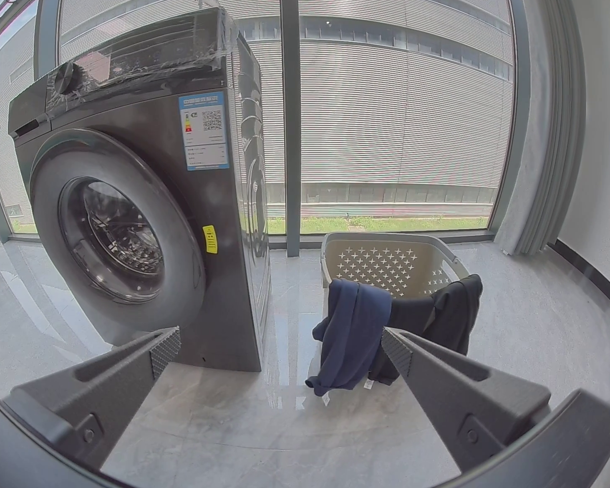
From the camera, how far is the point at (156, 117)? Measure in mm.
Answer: 233
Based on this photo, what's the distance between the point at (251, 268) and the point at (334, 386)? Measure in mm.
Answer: 353
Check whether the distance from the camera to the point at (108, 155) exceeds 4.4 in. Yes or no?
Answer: Yes
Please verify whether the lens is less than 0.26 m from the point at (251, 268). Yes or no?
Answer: No
